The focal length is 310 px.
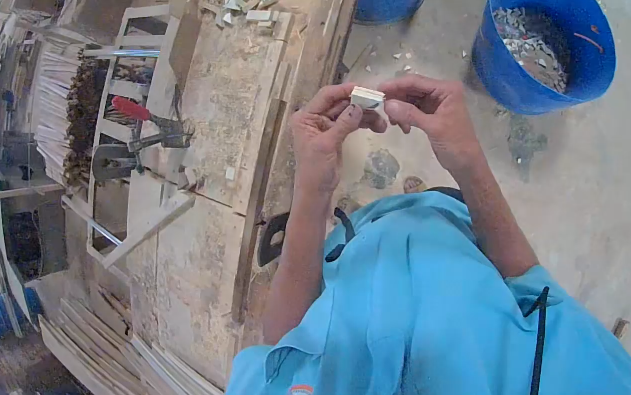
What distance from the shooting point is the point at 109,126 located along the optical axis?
3.865 ft

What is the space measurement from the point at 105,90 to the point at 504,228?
1.561 meters

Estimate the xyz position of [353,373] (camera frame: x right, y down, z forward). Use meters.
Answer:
(0.029, 0.152, 0.232)

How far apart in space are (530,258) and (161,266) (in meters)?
0.948

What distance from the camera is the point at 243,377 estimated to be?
33.8 cm

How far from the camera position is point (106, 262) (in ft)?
3.180

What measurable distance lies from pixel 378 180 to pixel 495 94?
742 mm

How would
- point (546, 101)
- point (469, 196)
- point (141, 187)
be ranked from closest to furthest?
point (469, 196)
point (141, 187)
point (546, 101)

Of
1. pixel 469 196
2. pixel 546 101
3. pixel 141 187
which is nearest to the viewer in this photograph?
pixel 469 196

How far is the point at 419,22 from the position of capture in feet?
4.436

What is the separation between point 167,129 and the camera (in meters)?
0.688

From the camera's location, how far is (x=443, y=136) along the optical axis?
29.5cm

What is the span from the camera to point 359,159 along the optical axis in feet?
4.985

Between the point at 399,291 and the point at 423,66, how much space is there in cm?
131.7

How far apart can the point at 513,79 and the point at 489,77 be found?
13.3 cm

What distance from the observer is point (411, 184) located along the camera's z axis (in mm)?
1423

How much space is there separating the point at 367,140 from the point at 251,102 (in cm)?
97.6

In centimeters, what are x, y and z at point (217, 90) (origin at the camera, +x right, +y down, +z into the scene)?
(-25.2, -26.3, 71.4)

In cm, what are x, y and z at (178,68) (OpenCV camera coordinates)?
(-37.0, -32.8, 70.3)

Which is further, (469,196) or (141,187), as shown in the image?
(141,187)

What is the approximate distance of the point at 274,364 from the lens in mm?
292

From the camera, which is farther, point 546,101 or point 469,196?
point 546,101
